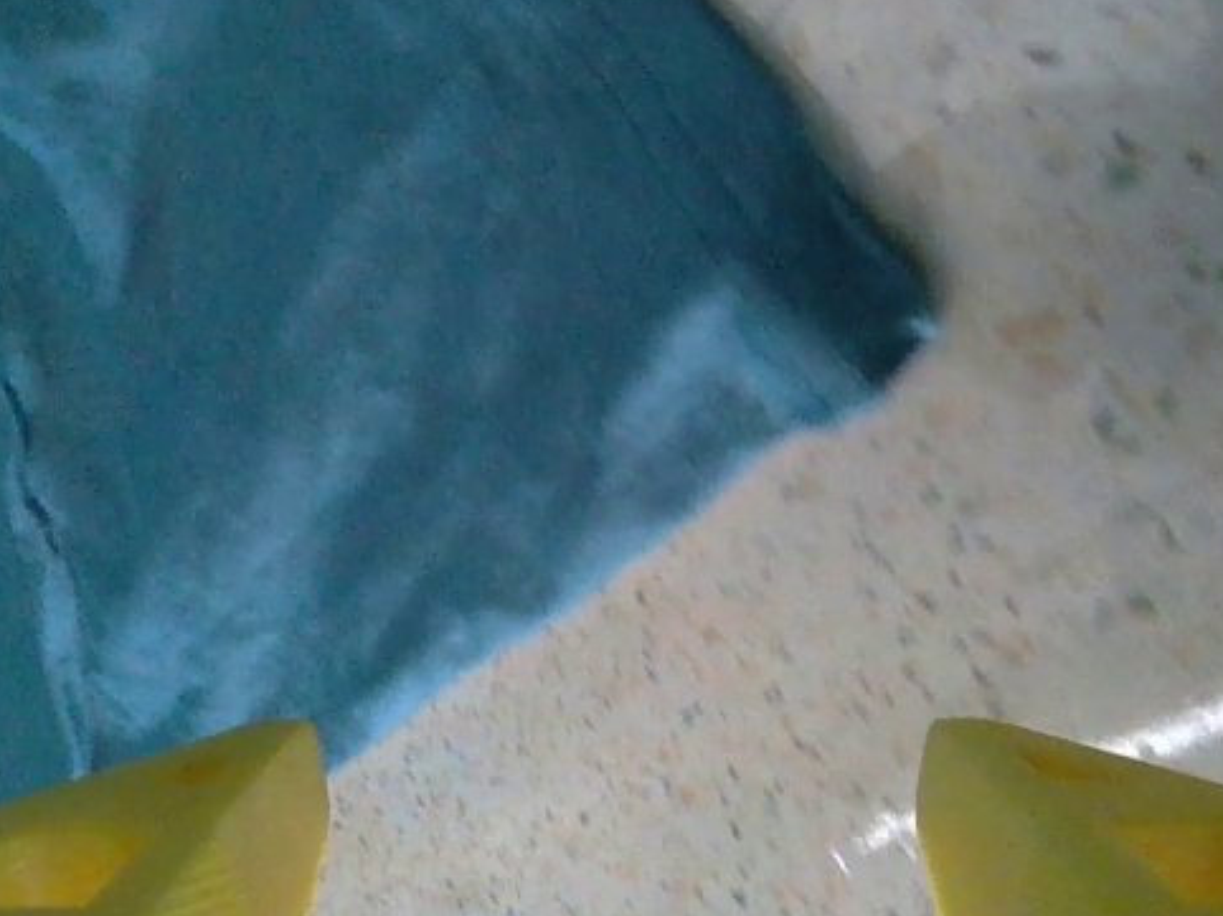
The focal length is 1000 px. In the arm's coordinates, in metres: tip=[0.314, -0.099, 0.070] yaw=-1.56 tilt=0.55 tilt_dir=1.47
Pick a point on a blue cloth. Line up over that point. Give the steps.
Blue cloth: at (310, 244)
Where the gripper would land: (841, 500)
Gap right in the image ≈ -0.100 m
Gap up in the image ≈ 0.025 m
Image right, in the arm's axes = (cos(yaw), sin(yaw)) = (cos(-1.56), sin(-1.56)) = (0.011, -1.000)
Image up, in the arm's axes = (-sin(yaw), cos(yaw)) = (1.000, 0.011)
Move = gap right · image right + gap up · image up = -0.100 · (0.011, -1.000) + 0.025 · (1.000, 0.011) = (0.024, 0.100) m
Goal = tip + move = (0.314, -0.099) + (0.024, 0.100) = (0.338, 0.001) m
Length of the move = √(0.024² + 0.100²) = 0.103 m
Lined up before moving (within 0.02 m)? 0.103 ≥ 0.02, so no
